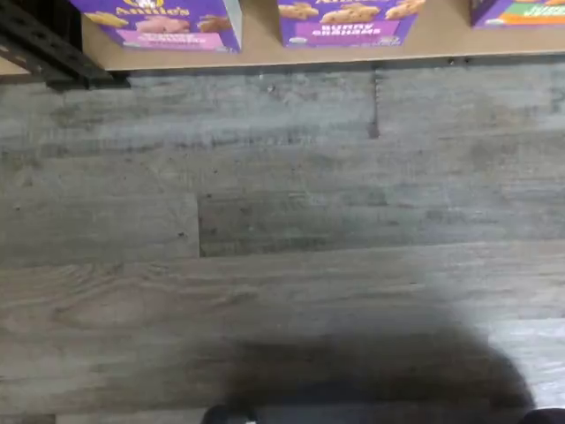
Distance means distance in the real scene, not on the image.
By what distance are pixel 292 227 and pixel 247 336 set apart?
6.04 inches

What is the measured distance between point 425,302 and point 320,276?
14.0cm

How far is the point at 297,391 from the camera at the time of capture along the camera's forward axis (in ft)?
2.27

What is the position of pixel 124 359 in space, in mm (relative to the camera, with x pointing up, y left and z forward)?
(-181, 216, 701)

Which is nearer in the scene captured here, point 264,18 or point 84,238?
point 264,18

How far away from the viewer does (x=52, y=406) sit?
2.304 feet

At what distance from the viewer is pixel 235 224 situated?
69.6cm

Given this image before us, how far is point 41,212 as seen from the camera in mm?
706

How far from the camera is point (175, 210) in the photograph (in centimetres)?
69.9

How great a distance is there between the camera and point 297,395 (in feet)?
2.27

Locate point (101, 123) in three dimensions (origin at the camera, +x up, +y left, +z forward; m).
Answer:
(0.129, 0.249, 0.704)

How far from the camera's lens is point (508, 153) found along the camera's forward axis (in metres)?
0.69

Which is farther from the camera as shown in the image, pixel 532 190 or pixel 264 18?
pixel 532 190

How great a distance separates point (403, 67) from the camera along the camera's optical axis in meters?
0.69

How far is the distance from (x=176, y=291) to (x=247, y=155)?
0.657 ft

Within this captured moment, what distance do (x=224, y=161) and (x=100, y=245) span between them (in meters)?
0.20

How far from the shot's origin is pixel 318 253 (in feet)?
2.27

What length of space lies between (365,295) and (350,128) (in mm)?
217

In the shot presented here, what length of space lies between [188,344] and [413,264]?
1.020ft

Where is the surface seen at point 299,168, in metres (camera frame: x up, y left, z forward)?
(0.070, -0.012, 0.694)

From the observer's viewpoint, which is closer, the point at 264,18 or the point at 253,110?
the point at 264,18
